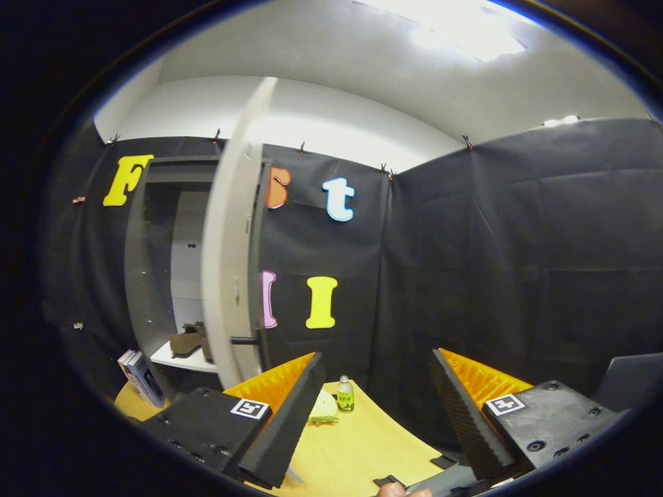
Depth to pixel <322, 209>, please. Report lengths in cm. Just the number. 119.2
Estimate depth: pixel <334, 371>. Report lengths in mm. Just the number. 1152
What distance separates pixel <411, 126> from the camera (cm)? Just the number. 152.1
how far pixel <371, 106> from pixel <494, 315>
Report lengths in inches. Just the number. 69.6
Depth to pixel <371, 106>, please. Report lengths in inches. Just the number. 55.5
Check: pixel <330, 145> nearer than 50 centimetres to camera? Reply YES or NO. NO
